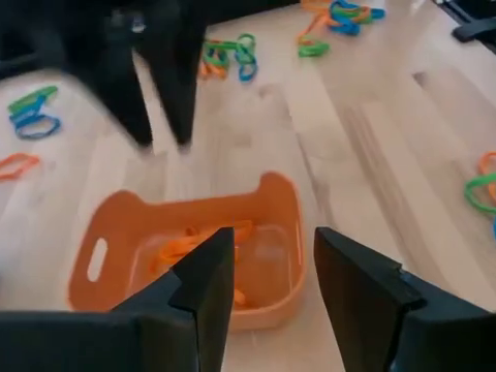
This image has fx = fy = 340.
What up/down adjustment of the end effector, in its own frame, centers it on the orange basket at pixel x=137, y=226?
down: 68 mm

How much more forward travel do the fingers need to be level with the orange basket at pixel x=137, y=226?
around 153 mm

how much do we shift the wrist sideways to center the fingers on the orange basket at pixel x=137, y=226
left: 100 mm

